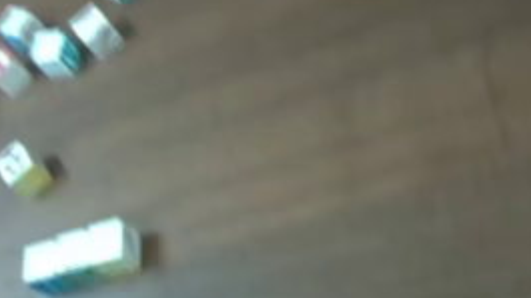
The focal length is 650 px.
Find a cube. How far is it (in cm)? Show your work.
Position in the image: (25, 173)
Edge pixels: (1, 150), (42, 191)
Span in pixels = √((42 - 1)² + (191 - 150)²) = 58 px
Physical span ≈ 5.2 cm
Distance from the camera = focal length × physical span / span in pixels = 650 × 5.2 / 58 = 58.3 cm
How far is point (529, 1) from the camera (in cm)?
47.2
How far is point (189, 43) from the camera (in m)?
0.587
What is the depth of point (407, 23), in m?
0.505
